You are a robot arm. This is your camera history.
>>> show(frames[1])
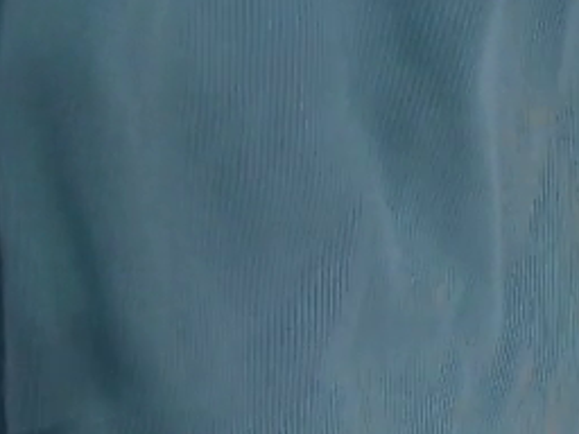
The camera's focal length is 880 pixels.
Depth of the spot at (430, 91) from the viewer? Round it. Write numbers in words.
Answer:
Eight inches.
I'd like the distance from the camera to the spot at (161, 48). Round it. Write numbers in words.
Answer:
Seven inches.
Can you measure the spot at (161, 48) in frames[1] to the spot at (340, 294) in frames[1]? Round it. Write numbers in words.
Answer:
Three inches.
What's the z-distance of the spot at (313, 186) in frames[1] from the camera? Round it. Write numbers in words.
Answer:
Eight inches.
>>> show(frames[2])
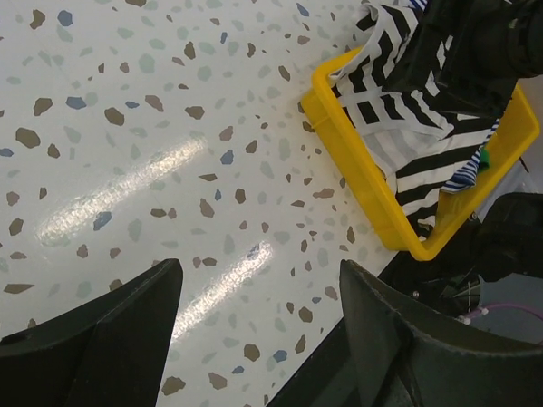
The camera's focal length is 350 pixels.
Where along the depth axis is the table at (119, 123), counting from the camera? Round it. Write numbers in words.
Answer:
Thirteen inches.
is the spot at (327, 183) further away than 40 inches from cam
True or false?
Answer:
False.
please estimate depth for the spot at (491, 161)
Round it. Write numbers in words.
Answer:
Twenty inches.
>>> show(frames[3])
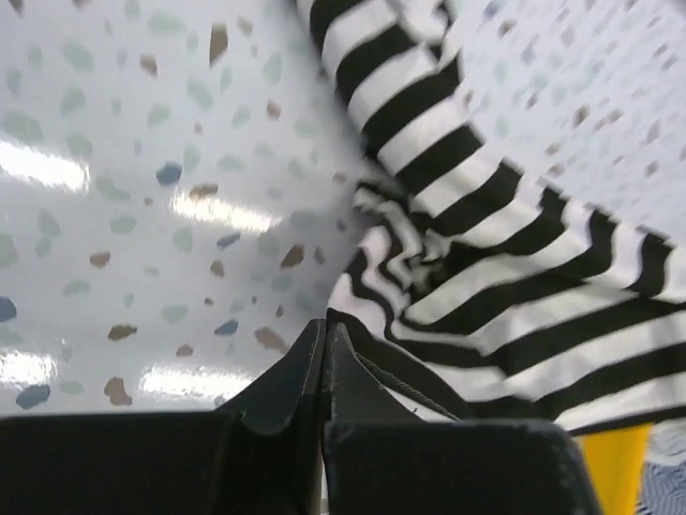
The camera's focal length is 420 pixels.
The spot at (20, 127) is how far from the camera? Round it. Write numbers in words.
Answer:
Nine inches.
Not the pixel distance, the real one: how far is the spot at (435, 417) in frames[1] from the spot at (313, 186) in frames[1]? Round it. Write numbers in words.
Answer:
Three inches.
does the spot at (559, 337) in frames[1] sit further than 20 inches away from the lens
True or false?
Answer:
False.
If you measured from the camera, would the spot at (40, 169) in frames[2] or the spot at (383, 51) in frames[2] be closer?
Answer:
The spot at (40, 169) in frames[2].
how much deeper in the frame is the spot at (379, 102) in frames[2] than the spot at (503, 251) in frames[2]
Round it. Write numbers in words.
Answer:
Four inches.
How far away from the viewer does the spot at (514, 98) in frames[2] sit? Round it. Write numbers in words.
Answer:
Twenty-two inches.
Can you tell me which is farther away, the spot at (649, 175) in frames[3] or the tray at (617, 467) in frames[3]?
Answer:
The spot at (649, 175) in frames[3].
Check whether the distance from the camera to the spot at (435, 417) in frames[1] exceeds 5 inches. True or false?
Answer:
True.
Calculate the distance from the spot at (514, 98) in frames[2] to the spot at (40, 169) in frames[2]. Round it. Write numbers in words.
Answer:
Twenty-six inches.
